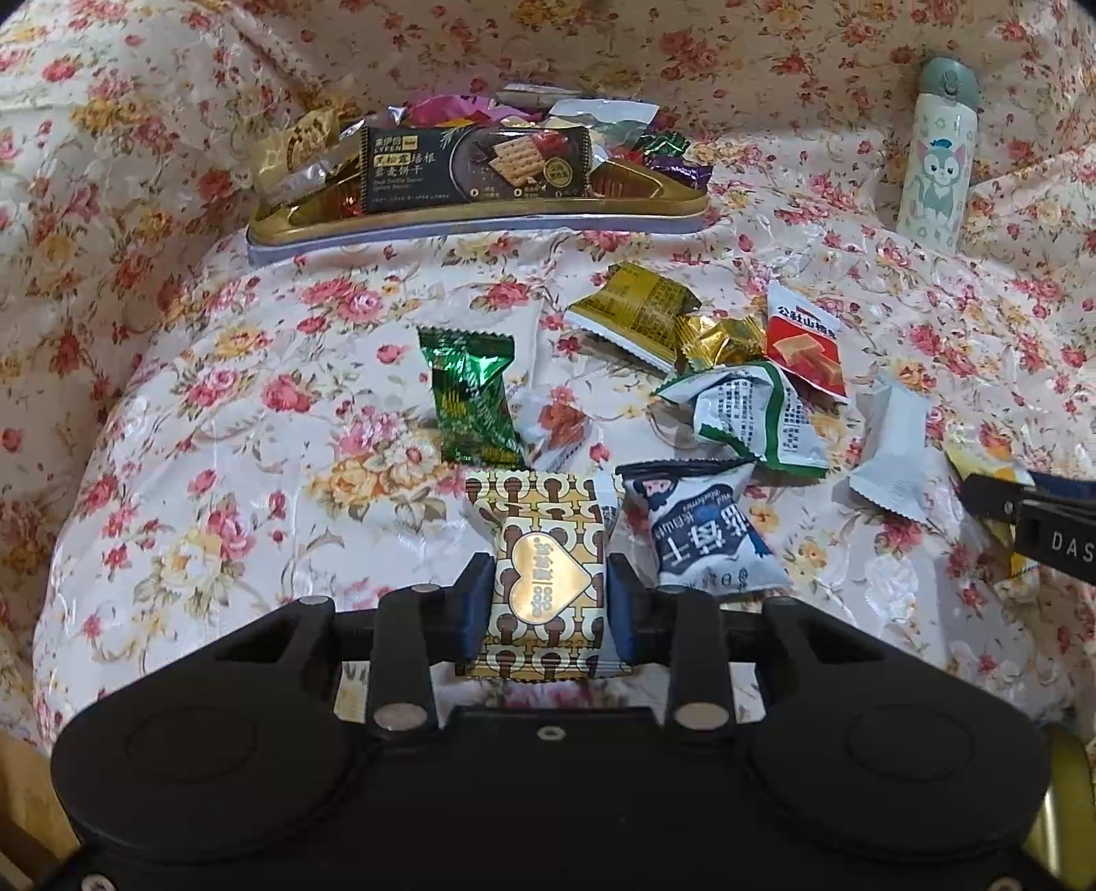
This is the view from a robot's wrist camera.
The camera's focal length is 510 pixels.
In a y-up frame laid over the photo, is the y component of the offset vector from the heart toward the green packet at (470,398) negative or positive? positive
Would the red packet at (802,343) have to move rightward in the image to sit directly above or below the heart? no
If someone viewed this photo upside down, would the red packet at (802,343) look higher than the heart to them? no
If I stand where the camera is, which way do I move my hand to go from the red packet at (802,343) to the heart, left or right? left
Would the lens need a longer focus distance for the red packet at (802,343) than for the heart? yes
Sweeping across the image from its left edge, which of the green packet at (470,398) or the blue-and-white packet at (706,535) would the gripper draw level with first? the green packet
